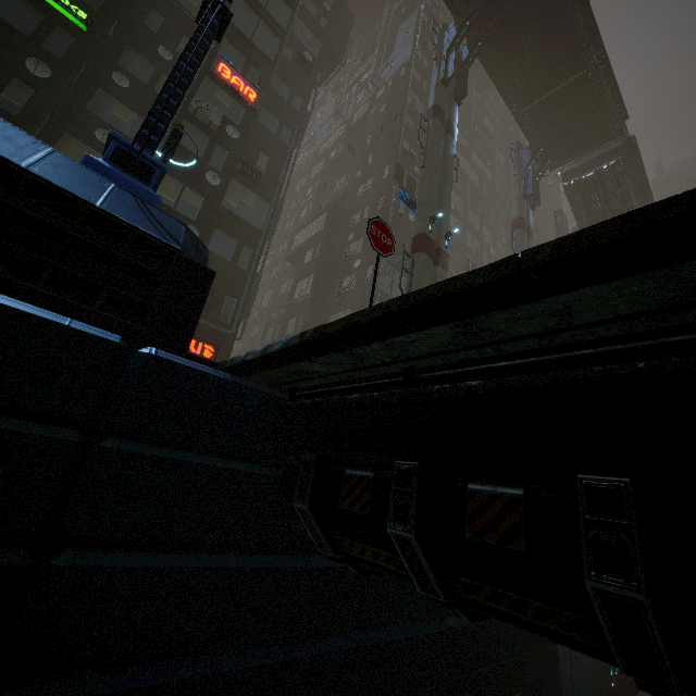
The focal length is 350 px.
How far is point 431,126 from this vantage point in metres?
18.7

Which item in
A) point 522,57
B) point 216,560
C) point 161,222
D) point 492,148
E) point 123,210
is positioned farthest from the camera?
point 492,148

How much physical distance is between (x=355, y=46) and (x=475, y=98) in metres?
16.3

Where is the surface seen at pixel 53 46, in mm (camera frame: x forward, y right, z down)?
(12297, -10395, -10664)

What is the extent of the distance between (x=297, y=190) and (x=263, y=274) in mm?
10161

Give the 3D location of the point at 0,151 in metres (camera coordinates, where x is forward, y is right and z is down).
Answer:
(3.49, -3.48, -1.97)

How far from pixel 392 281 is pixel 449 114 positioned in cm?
996

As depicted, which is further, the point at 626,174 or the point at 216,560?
the point at 626,174

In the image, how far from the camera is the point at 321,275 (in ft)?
80.6

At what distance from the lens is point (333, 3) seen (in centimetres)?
2648

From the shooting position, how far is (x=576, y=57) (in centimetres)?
2197

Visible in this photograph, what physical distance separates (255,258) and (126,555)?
624 inches

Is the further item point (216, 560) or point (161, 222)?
point (161, 222)

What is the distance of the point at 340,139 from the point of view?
3488 cm

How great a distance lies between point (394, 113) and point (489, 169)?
62.9 ft

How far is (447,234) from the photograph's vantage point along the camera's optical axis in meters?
17.1

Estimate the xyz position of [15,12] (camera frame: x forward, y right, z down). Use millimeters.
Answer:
(11719, -11188, -11298)

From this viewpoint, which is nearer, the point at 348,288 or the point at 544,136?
the point at 348,288

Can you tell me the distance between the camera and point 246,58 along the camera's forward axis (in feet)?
58.6

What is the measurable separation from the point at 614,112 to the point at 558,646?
106ft

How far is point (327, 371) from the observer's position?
4.01 m

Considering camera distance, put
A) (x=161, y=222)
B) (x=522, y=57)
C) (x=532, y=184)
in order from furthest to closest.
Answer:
(x=532, y=184) → (x=522, y=57) → (x=161, y=222)

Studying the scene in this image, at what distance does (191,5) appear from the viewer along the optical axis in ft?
59.5
